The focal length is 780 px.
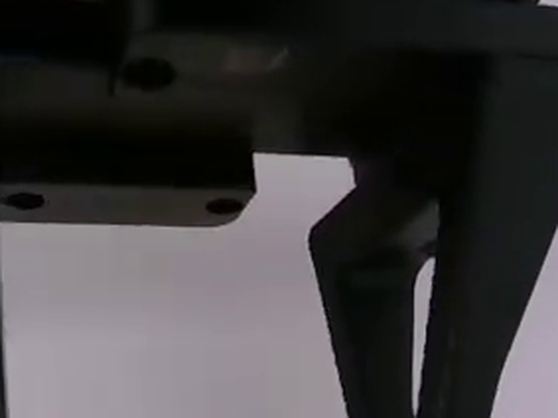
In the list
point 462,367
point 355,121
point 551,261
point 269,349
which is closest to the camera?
point 462,367

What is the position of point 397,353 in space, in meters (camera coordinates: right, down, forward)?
(0.022, 0.028, 0.151)

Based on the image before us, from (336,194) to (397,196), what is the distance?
0.999 feet

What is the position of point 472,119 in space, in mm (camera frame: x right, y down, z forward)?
(27, -12, 121)

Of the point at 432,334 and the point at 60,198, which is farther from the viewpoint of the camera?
the point at 60,198

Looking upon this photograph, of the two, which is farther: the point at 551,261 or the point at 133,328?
the point at 551,261

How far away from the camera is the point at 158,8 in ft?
0.351

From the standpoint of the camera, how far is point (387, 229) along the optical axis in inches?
5.67

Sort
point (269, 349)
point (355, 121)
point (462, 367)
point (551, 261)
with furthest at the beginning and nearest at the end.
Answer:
point (551, 261)
point (269, 349)
point (355, 121)
point (462, 367)

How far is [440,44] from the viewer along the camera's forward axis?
0.120 meters

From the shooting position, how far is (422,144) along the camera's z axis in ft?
0.441

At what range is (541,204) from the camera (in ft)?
0.398

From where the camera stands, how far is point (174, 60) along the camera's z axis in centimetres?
11.3

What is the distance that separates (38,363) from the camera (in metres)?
0.364

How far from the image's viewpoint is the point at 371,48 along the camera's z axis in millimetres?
117

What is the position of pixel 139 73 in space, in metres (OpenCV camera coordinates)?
(-0.021, -0.020, 0.116)

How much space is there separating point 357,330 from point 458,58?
5.5 centimetres

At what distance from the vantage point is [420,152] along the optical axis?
0.442 feet

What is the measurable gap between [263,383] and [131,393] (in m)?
0.063

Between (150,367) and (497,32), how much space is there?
279 mm

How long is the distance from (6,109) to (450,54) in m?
0.072

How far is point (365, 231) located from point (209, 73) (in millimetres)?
50

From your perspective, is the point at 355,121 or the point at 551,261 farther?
the point at 551,261
